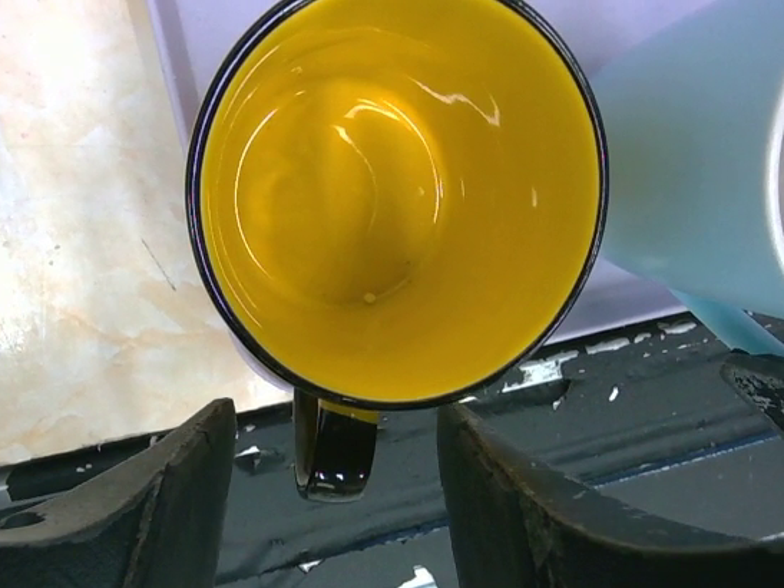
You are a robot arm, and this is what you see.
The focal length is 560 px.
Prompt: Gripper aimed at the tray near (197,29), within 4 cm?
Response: No.

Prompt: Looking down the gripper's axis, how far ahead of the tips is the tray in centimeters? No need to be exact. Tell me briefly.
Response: About 10 cm.

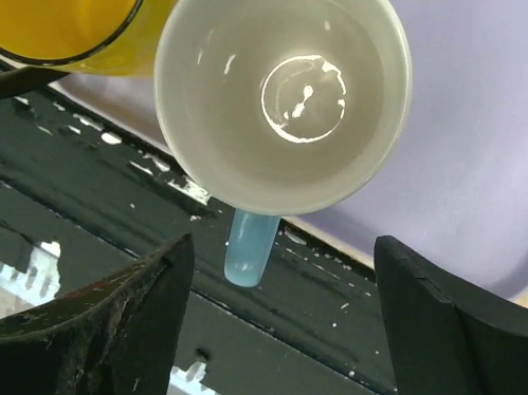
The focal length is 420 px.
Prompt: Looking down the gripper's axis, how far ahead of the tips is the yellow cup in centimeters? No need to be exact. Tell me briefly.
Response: About 14 cm.

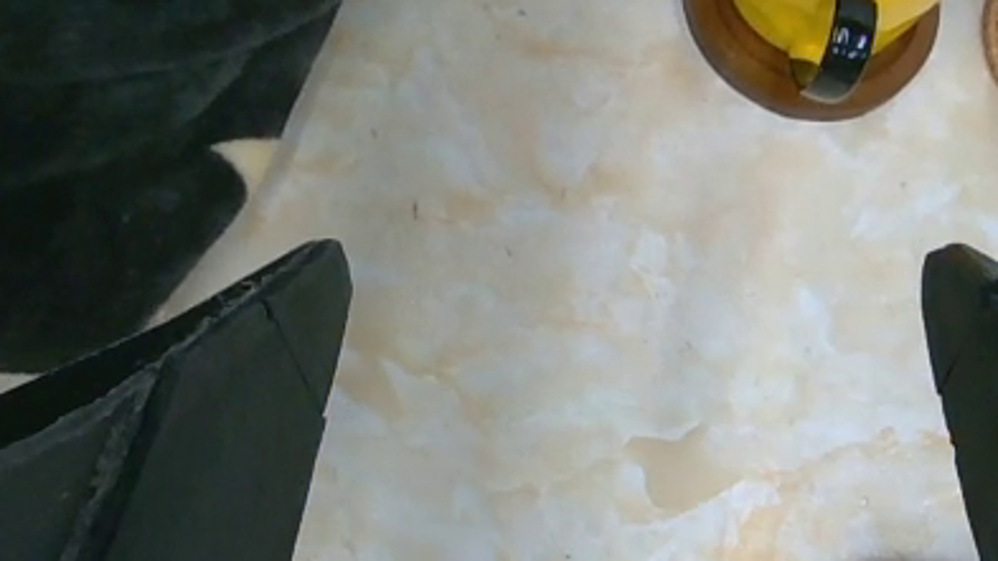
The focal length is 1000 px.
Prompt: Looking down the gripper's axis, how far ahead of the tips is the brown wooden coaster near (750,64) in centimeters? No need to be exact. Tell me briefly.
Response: About 20 cm.

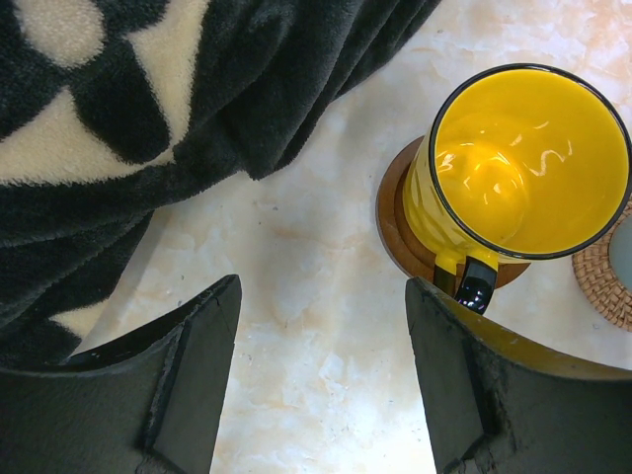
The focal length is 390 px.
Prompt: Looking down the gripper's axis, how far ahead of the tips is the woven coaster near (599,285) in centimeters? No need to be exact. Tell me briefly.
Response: About 6 cm.

